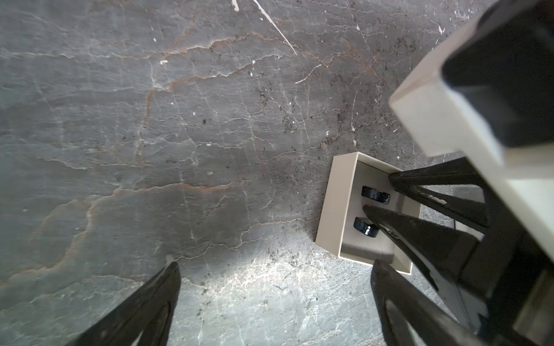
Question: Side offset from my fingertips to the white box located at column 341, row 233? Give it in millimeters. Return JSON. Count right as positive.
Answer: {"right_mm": 46}

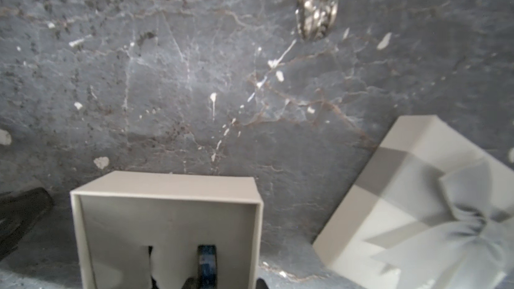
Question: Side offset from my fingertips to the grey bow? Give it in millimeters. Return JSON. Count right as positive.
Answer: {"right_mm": 100}

